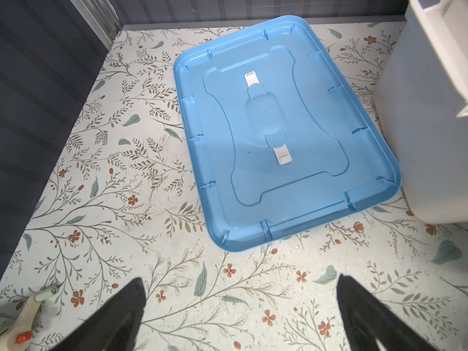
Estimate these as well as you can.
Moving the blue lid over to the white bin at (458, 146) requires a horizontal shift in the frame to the right.
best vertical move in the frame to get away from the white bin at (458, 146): down
